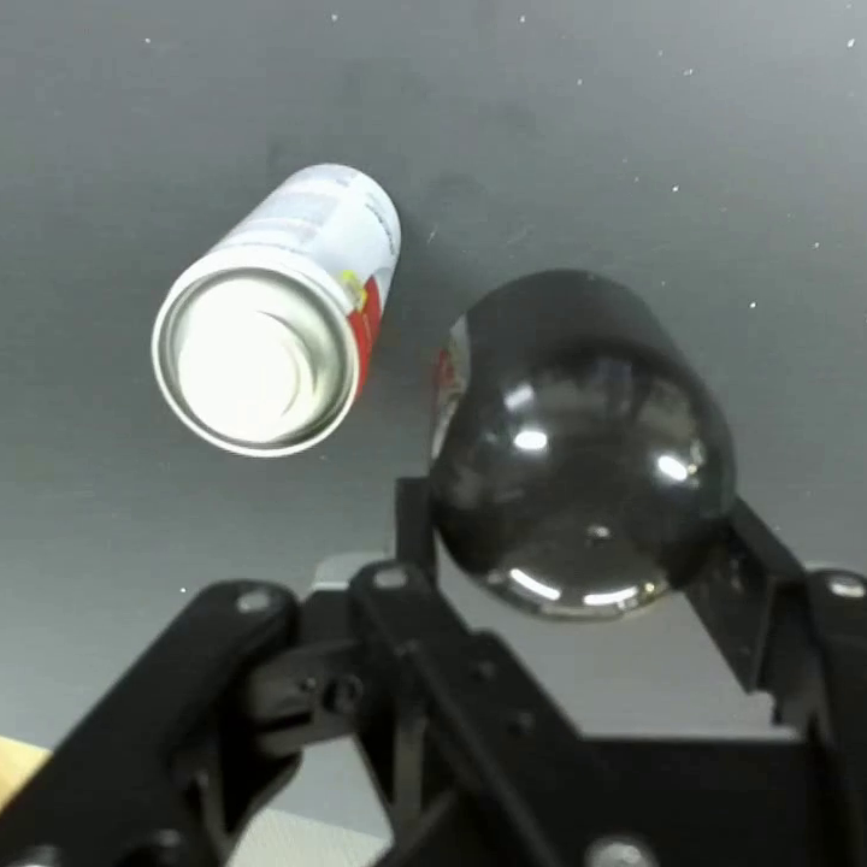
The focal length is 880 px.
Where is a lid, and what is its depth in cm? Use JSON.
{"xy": [582, 447], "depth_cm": 13.6}
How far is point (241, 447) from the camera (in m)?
0.221
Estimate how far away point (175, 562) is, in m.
0.419
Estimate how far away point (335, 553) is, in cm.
41.0
